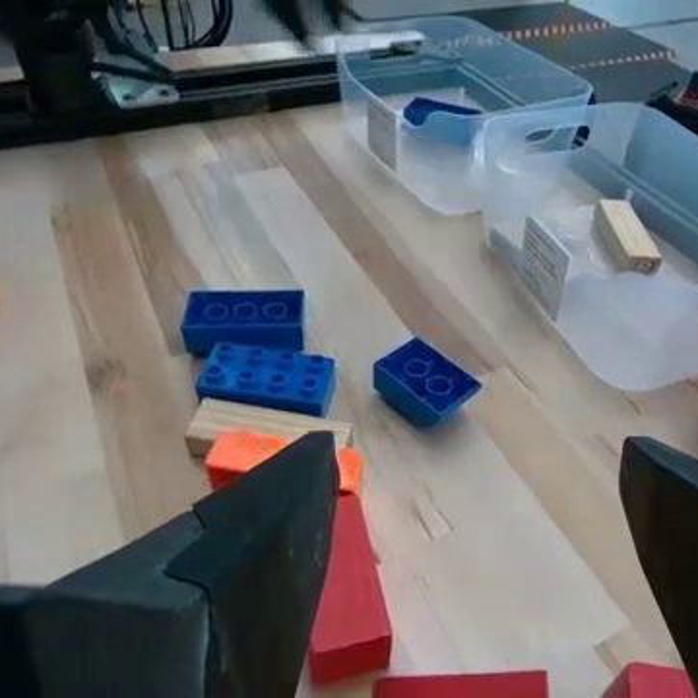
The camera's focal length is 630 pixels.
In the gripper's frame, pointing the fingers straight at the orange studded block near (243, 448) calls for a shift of 9.0 cm left and 7.8 cm down.
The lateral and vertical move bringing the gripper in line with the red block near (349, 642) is 3.8 cm left and 11.5 cm down.
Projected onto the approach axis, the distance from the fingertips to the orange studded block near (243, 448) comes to 14.4 cm.
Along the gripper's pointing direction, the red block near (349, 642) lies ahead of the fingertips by 7.3 cm.
